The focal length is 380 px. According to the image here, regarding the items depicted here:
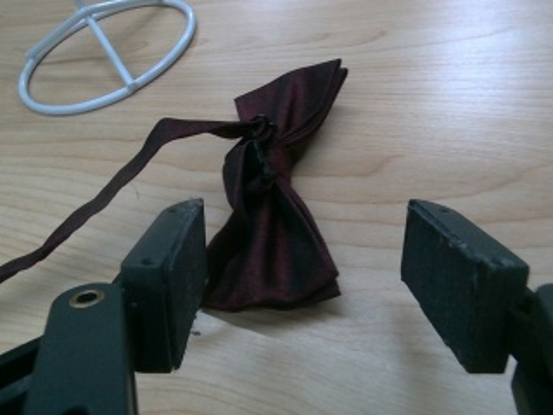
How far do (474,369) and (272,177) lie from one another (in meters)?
0.087

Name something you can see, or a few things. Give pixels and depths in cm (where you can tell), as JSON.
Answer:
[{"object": "tabletop", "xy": [515, 104], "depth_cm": 16.5}, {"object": "bow tie", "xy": [277, 225]}]

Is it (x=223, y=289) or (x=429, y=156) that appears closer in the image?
(x=223, y=289)

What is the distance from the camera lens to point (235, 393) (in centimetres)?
12.3

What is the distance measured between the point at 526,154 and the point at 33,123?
27.4 cm

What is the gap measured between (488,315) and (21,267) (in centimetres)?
18.1

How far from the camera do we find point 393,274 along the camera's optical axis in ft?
0.439

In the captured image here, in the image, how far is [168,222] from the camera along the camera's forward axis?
0.087 meters

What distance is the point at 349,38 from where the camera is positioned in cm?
22.0

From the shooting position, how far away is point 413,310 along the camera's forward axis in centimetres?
12.6

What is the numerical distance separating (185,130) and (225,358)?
8.9cm

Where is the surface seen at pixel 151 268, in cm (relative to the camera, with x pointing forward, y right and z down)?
(6.8, -2.3, 1.1)

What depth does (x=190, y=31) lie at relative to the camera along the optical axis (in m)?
0.255

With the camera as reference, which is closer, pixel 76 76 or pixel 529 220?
pixel 529 220

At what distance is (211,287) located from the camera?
131 mm

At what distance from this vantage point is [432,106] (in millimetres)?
175

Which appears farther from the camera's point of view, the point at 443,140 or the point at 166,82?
the point at 166,82

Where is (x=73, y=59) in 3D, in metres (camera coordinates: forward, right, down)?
(0.278, -0.151, -0.110)
